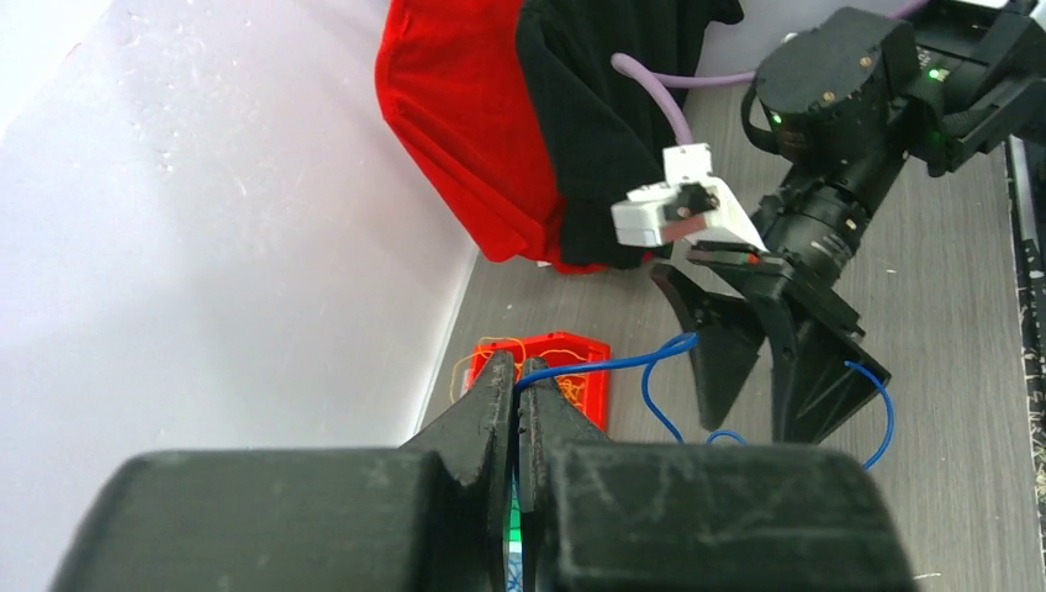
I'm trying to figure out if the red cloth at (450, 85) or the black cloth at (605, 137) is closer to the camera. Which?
black cloth

